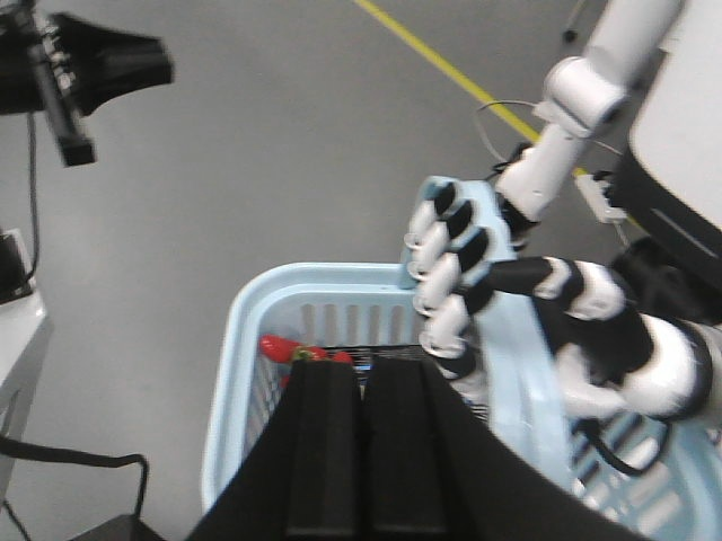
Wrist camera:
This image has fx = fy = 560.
[request] What depth does the camera see the point at 306,41 at?
[reply] 258cm
[request] Depth estimate for the point at 151,130, please.
[reply] 196cm
[request] Is the point at 410,420 further back in the scene than the point at 366,23? Return a boolean.
[reply] False
[request] is the point at 94,432 closer than 200cm to the camera
Return a boolean.
[reply] True
